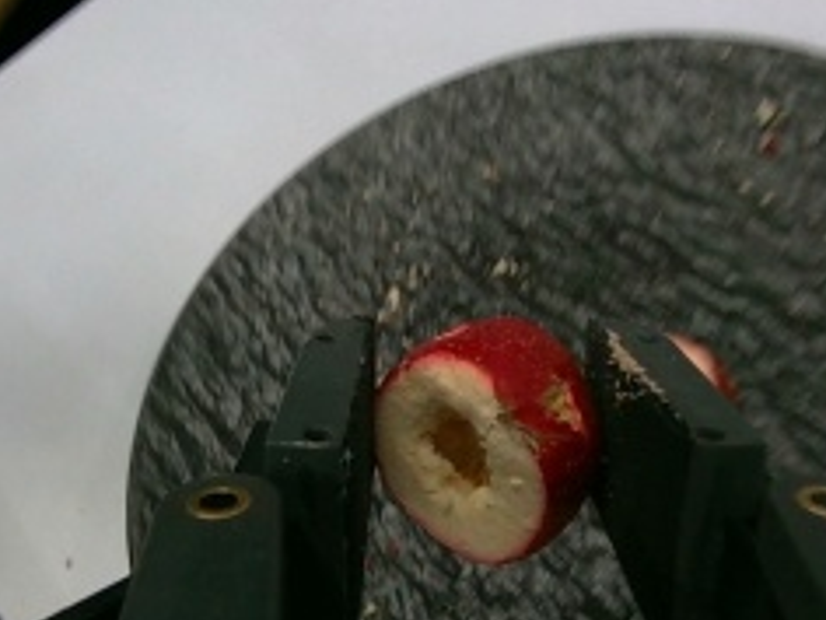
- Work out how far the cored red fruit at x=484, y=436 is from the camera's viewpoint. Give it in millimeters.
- 92 millimeters.
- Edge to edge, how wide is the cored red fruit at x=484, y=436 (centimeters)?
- 2.9 centimeters.
